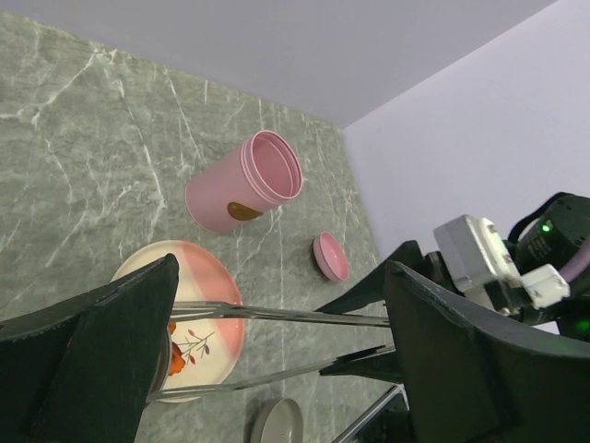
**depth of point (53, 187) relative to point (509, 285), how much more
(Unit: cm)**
Depth-wise, point (53, 187) exceeds point (509, 285) by 22.7 cm.

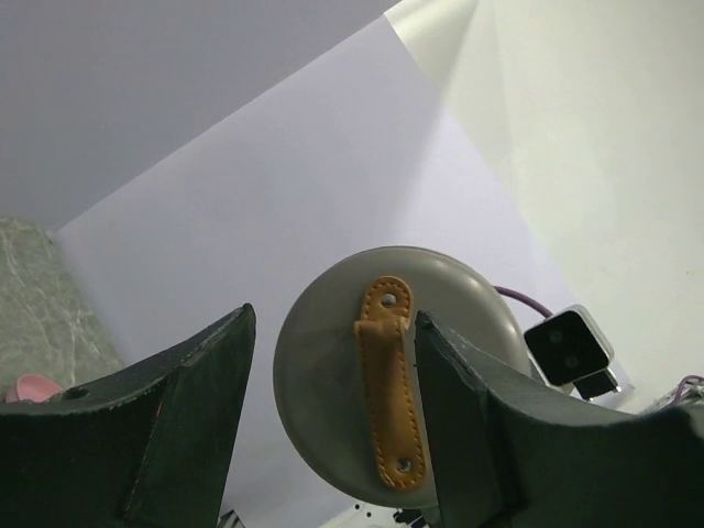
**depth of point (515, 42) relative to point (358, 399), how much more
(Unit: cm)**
Depth-wise, point (515, 42) exceeds point (358, 399) by 87.2 cm.

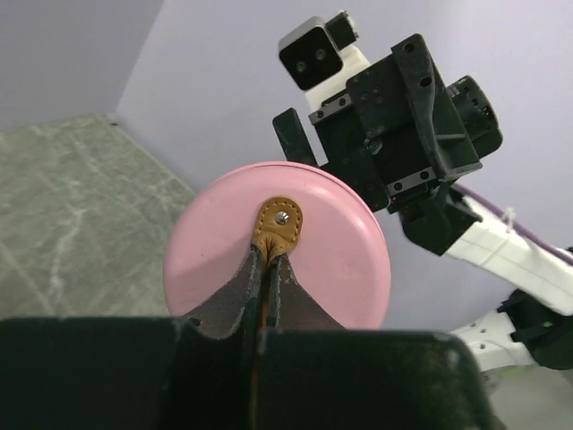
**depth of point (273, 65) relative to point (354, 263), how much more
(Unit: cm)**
Depth-wise, point (273, 65) exceeds point (354, 263) by 53.9 cm.

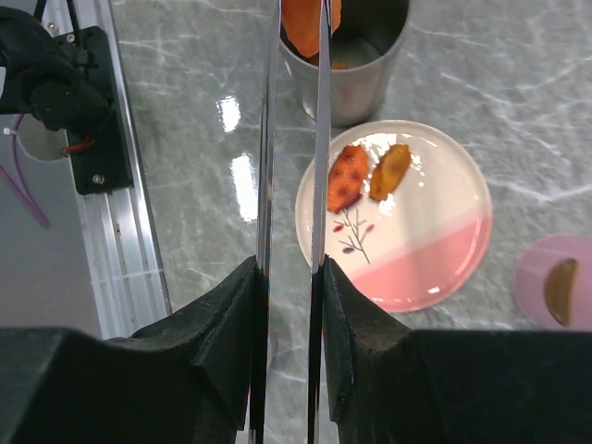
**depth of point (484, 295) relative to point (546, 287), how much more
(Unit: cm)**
Depth-wise, point (484, 295) exceeds point (546, 287) by 6.9 cm.

